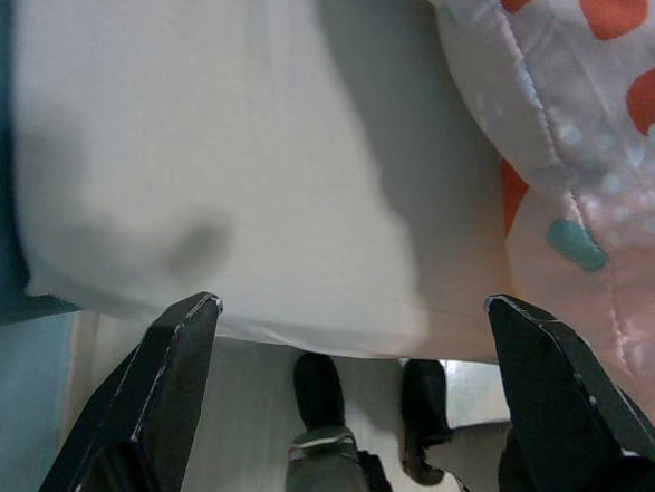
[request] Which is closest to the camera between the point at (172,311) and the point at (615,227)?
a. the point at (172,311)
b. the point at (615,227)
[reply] a.
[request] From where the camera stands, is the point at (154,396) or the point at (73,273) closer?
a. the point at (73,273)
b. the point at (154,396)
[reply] b.
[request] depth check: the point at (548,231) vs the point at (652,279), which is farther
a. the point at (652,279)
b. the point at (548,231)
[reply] b.
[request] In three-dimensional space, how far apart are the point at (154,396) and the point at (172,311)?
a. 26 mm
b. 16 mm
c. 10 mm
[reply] a.
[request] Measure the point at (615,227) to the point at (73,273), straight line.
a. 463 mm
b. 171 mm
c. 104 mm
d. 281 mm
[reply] d.
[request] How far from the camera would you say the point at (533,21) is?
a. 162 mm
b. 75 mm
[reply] a.
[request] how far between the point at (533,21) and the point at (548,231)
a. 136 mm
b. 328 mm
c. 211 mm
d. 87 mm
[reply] d.
